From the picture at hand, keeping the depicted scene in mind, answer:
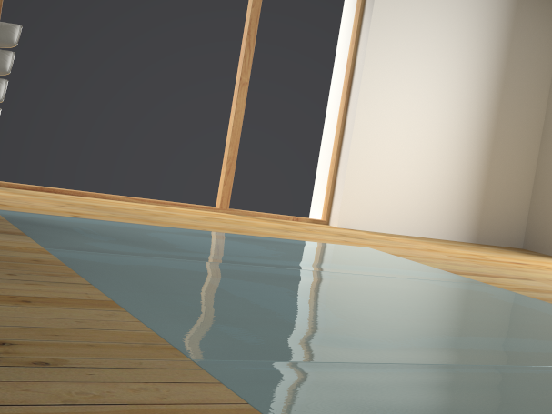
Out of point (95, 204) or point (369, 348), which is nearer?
point (369, 348)

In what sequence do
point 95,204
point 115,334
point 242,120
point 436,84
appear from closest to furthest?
point 115,334 → point 95,204 → point 242,120 → point 436,84

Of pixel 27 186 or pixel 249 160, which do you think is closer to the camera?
pixel 27 186

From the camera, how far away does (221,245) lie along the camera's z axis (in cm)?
417

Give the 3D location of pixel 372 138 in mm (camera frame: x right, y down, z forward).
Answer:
(786, -559, 6598)

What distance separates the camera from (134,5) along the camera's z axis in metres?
5.60

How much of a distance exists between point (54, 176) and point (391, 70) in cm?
286

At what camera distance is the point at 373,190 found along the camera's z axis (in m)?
6.68

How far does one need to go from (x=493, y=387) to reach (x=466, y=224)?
17.1ft

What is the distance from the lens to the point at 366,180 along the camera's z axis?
6.62 metres

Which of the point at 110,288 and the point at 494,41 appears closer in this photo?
the point at 110,288

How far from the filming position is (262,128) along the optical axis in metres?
6.25

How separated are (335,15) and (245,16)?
0.81 m

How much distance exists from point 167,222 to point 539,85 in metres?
4.21

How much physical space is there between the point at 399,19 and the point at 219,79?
1644 mm

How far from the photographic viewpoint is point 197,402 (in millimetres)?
1619

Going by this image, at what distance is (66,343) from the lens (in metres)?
1.88

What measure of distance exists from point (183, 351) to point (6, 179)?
3754 millimetres

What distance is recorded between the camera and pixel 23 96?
17.4ft

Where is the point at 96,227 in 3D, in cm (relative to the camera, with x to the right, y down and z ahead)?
(-91, 10, 407)

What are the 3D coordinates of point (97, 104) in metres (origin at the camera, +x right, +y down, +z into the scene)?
(-1.25, -0.72, 5.57)

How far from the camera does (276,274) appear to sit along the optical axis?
3.48 meters

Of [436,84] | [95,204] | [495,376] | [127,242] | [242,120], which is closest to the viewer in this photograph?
[495,376]
